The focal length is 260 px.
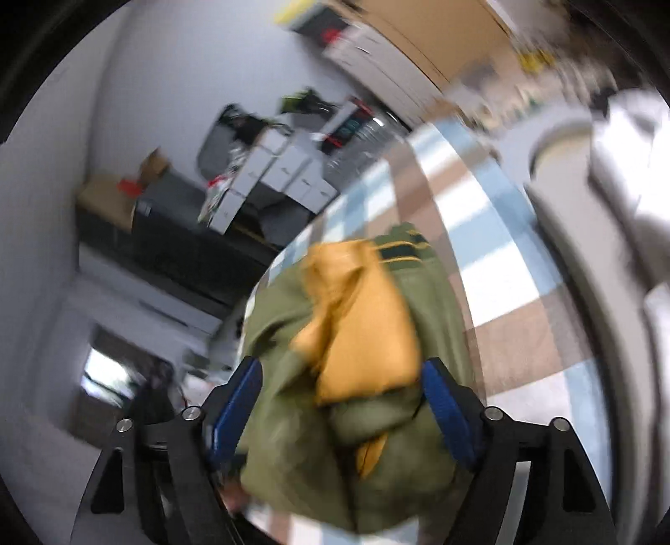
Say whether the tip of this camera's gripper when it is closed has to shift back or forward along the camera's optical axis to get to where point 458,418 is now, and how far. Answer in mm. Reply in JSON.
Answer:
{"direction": "back", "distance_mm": 55}

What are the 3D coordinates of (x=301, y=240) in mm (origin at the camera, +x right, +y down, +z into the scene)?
(-109, -124, 661)

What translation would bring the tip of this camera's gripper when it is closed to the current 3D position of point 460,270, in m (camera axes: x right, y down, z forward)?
(0.119, -0.054, 0.117)

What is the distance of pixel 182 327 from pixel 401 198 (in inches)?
129.58

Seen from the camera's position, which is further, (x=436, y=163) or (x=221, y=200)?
(x=221, y=200)

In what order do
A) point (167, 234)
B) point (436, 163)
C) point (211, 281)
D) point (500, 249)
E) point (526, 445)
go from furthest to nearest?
point (211, 281), point (167, 234), point (436, 163), point (500, 249), point (526, 445)

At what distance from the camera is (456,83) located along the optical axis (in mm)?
1225

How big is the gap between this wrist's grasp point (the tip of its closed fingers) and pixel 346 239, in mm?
360

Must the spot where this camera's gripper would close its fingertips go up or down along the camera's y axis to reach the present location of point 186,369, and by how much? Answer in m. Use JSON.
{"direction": "down", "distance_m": 0.543}

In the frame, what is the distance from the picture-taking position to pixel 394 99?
1027mm

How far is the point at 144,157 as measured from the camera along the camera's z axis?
1.538m

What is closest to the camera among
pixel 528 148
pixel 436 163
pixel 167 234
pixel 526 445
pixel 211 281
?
pixel 526 445

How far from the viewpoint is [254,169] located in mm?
1401

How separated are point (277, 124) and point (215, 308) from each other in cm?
203.7

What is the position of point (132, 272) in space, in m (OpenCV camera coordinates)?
(-2.251, -0.163, 2.092)

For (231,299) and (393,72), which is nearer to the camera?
(393,72)

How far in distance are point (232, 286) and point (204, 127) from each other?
1.432 m

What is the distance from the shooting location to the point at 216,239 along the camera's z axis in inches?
70.65

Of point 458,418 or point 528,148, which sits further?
point 528,148

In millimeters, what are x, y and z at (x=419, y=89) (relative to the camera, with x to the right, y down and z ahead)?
(381, -993, 973)

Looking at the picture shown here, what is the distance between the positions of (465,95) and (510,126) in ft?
1.933

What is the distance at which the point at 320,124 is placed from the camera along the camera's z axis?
4.768 ft

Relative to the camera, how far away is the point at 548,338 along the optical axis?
0.492 feet

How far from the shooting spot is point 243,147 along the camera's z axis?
1.426 meters

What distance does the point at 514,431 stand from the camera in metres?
0.060

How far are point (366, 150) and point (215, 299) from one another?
214.1 cm

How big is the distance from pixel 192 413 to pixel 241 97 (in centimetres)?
197.6
